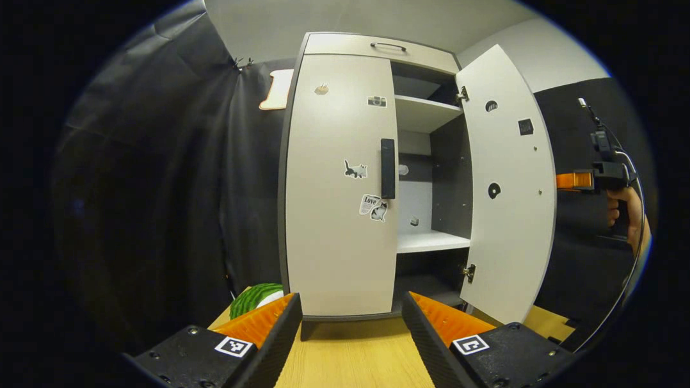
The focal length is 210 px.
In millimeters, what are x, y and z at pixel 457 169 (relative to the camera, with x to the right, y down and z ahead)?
(355, -92, 578)

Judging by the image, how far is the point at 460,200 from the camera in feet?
1.857

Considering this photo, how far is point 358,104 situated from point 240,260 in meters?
0.873

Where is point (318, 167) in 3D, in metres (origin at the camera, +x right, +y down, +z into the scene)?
(-0.057, -0.065, 0.431)

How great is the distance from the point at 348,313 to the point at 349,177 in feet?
1.261

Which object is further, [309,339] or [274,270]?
[274,270]

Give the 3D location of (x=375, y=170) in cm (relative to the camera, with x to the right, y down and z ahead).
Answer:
(6.6, -5.9, 44.4)

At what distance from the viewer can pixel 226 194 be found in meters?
0.821

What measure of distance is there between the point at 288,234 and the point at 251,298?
1.282ft

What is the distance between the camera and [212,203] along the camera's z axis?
747 millimetres

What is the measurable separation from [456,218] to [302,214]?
1.577ft

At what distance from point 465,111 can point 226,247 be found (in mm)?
1116

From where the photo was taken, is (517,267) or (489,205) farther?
(489,205)

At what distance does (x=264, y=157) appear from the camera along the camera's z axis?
2.783 ft

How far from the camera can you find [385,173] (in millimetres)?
412

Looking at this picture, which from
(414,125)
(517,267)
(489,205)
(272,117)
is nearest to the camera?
(517,267)

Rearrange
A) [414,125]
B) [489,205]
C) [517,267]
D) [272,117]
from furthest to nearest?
[272,117]
[414,125]
[489,205]
[517,267]

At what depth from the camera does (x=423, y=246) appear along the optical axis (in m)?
0.472

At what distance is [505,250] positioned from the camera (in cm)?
33.9

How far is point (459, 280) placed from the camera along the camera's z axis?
0.507 m

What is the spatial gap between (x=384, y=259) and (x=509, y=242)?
0.298m

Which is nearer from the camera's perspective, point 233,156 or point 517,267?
point 517,267

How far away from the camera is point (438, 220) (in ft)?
2.335
